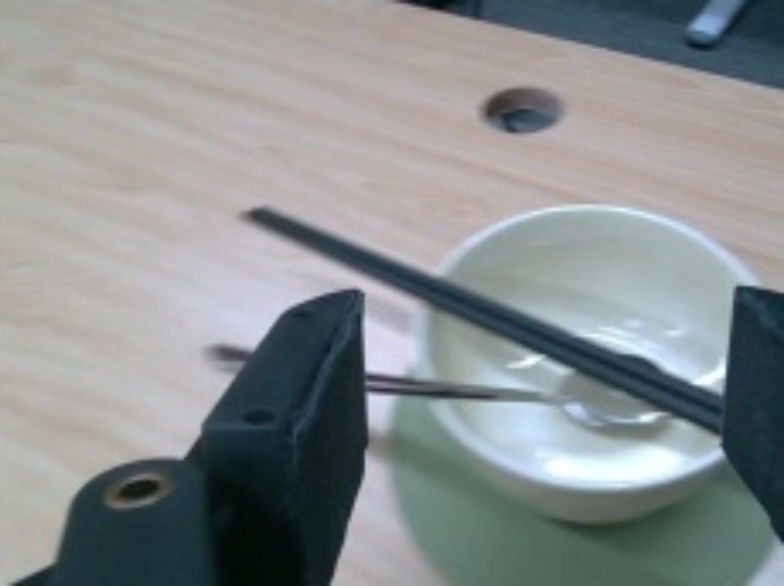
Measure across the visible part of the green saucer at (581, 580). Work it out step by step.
Actual span ≈ 13.0 cm
Opposite edges: (400, 498), (749, 576)
Span in pixels = √((749 − 400)² + (576 − 498)²) = 358 px
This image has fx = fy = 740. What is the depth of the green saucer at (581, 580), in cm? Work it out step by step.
Depth = focal length × actual span ÷ span in pixels = 740 × 13.0 ÷ 358 = 26.9 cm
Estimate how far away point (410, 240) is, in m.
0.384
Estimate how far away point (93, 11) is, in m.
0.570
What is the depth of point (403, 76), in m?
0.486
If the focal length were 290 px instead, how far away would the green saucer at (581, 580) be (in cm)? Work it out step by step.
Depth = focal length × actual span ÷ span in pixels = 290 × 13.0 ÷ 358 = 10.5 cm
